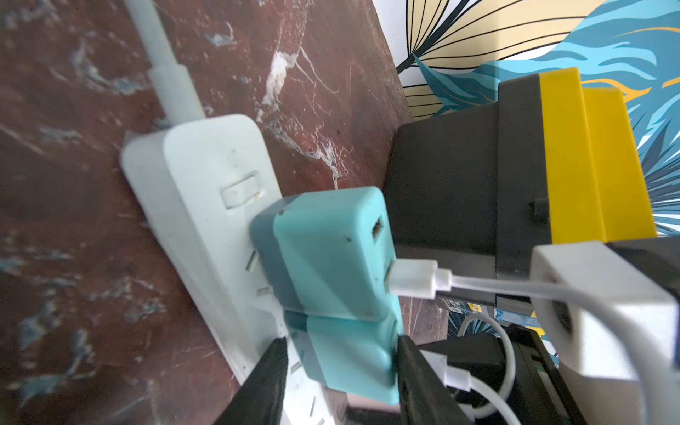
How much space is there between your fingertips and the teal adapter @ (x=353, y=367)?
0.9 centimetres
